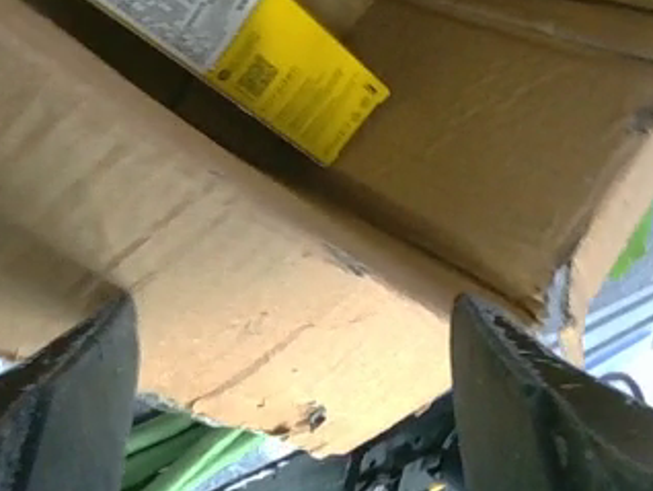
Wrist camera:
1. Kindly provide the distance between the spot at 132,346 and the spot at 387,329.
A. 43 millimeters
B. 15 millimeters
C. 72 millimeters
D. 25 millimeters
C
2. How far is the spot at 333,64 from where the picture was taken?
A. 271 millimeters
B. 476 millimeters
A
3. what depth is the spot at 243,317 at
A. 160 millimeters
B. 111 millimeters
A
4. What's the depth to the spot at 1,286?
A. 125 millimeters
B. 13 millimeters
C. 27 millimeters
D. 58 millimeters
A
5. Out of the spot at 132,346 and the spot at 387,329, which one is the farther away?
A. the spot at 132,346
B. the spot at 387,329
B
